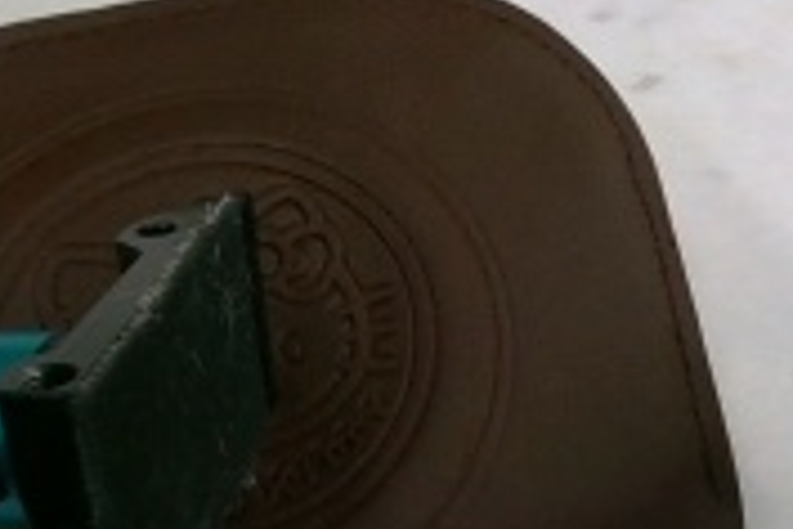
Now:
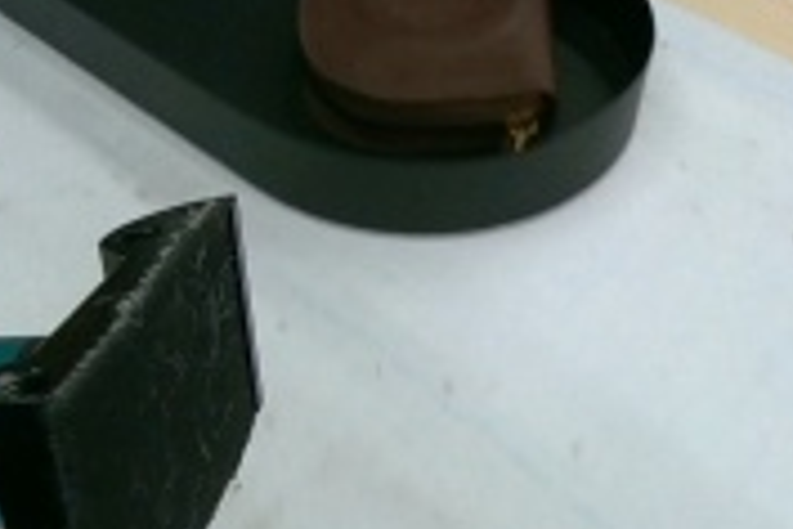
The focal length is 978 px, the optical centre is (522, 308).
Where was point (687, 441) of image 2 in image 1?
out of view
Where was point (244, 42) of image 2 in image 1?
out of view
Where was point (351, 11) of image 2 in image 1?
out of view
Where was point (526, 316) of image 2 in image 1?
out of view
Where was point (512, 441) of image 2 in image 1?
out of view
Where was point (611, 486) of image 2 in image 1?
out of view
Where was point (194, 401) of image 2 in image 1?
on the gripper
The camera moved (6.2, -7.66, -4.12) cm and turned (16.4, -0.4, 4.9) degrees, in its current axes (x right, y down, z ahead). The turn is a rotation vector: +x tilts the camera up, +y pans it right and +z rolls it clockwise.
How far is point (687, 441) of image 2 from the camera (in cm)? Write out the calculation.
Same point in image 1: out of view, so can't triangulate
Estimated depth: about 25.3 cm
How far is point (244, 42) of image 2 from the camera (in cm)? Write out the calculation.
Same point in image 1: out of view, so can't triangulate
Estimated depth: about 34.6 cm
